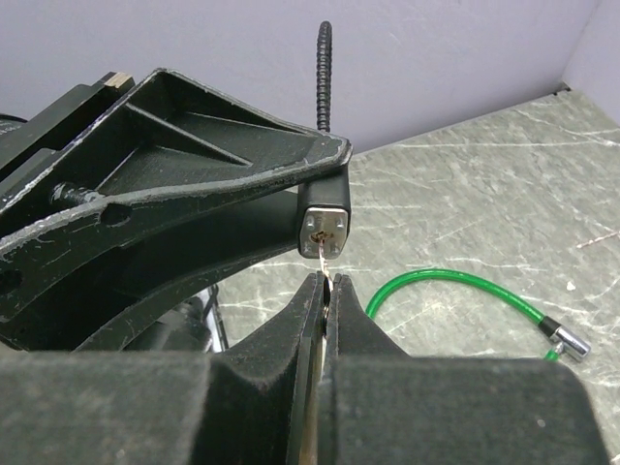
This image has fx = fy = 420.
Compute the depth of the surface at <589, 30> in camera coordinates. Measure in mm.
670

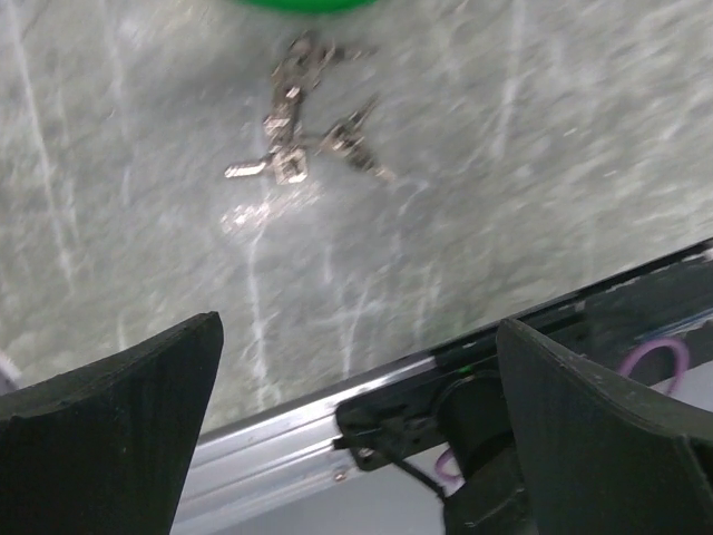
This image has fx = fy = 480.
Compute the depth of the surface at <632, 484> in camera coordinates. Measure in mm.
70

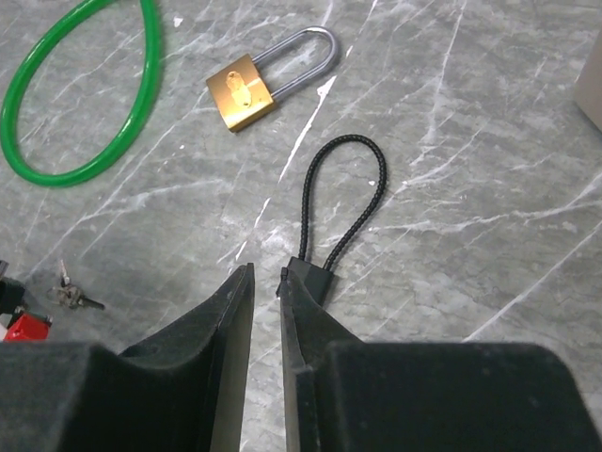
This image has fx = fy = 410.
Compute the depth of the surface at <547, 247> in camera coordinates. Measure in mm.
275

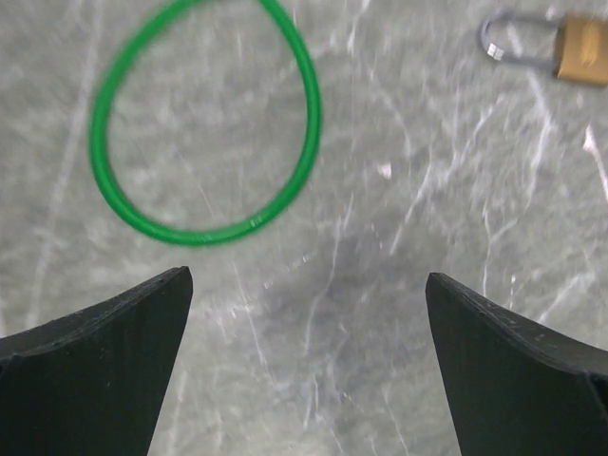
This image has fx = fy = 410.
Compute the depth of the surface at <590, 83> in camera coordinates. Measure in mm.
334

